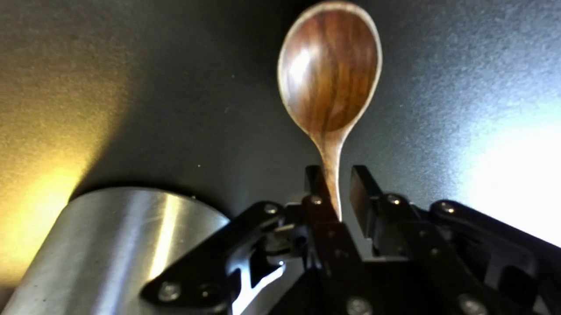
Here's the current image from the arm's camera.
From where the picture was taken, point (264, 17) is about 0.127 metres away.
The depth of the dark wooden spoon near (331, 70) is 0.131 metres.
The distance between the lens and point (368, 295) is 0.072 metres.
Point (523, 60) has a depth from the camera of 0.141 metres.
